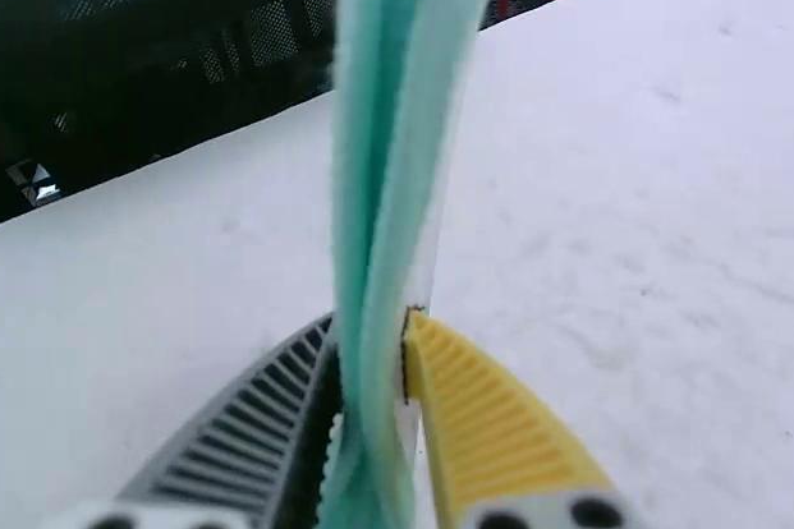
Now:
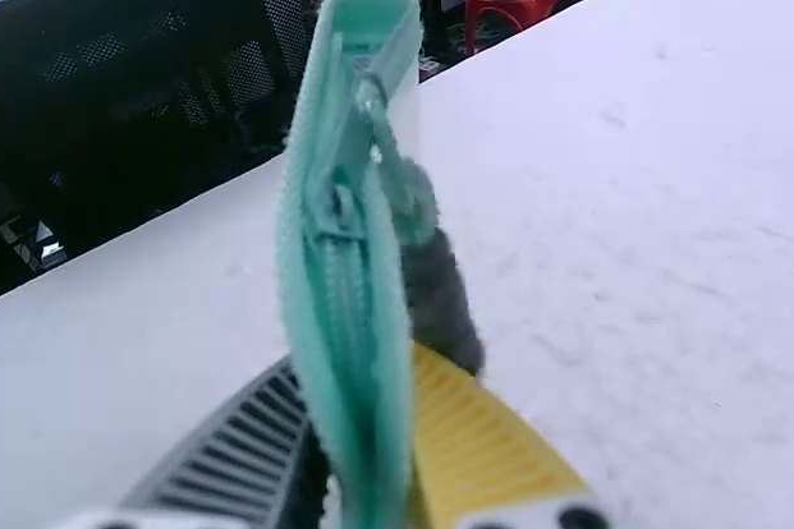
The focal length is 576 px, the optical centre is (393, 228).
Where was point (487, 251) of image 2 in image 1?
[519, 233]
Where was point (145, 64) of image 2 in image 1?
[163, 13]
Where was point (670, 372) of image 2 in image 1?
[727, 385]
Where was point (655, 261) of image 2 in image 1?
[712, 257]
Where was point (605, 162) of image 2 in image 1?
[657, 146]
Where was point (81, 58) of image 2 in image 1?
[95, 0]
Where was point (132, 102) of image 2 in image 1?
[148, 54]
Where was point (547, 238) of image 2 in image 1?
[588, 223]
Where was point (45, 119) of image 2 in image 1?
[55, 64]
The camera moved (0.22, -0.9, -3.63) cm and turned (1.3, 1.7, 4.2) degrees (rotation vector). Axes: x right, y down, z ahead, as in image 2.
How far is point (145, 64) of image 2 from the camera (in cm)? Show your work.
In image 1: (163, 13)
Lens distortion: small
Without the rotation = (163, 13) rotated by (-1.3, -1.7, -4.2) degrees = (130, 43)
Shift in y = 43 - 64 = -21 px
Pixels from centre = 43 - 228 = -185 px
Depth = (focal length × move down - pixels from centre × move ahead) / shift = (576 × (-0.9) - (-185) × (-3.63)) / (-21) = (-518.4 - 671.55) / (-21) = -1189.95 / (-21) = 56.7 cm
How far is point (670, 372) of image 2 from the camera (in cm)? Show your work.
In image 1: (727, 385)
Lens distortion: small
Without the rotation = (727, 385) rotated by (-1.3, -1.7, -4.2) degrees = (717, 372)
Shift in x = 717 - 670 = 47 px
Pixels from centre = 717 - 393 = 324 px
Depth = (focal length × move right - pixels from centre × move ahead) / shift = (576 × 0.22 - 324 × (-3.63)) / 47 = (126.72 - (-1176.12)) / 47 = 1302.84 / 47 = 27.7 cm
